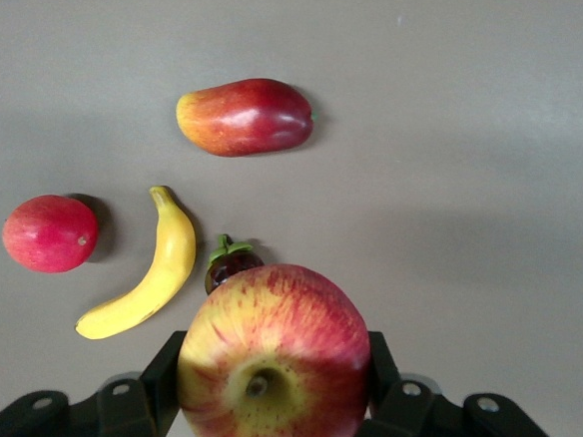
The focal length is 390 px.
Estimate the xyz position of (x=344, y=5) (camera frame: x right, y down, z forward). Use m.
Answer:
(0.047, -0.188, 0.336)

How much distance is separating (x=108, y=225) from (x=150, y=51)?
186mm

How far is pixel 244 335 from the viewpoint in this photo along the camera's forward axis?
12.0 centimetres

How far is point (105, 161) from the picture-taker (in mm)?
403

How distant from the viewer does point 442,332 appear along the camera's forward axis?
40.0 centimetres

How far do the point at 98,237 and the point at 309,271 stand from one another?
1.176 feet

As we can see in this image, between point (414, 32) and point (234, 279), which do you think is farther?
point (414, 32)

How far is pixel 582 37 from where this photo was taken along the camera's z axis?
12.48 inches

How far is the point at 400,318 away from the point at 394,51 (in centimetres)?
26.2

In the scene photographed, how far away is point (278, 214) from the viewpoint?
0.392 metres

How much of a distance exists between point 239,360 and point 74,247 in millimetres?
319

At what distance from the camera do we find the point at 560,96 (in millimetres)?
330

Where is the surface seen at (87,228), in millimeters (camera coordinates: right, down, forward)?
(-200, 10, 383)

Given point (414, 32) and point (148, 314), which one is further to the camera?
point (148, 314)

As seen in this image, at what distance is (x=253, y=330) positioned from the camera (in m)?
0.120

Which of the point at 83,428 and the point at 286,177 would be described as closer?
the point at 83,428

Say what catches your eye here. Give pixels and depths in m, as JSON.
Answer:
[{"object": "banana", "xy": [162, 279], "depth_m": 0.387}, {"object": "apple", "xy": [273, 356], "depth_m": 0.120}]

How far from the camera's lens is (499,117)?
0.341 meters
